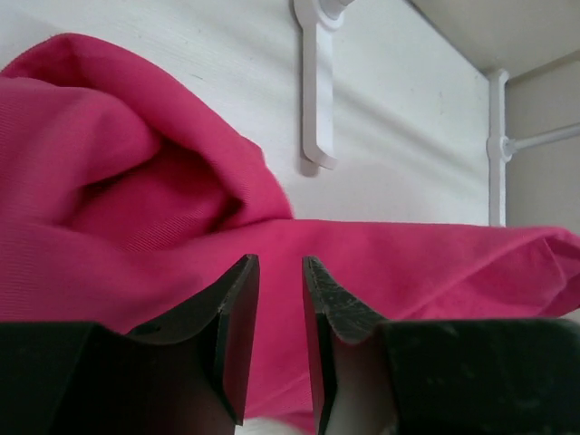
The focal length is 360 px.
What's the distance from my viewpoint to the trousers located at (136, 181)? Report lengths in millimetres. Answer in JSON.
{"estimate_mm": 223}
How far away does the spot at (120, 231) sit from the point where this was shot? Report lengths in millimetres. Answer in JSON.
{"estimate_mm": 207}
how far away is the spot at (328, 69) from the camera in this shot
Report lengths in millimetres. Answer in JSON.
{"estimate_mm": 392}
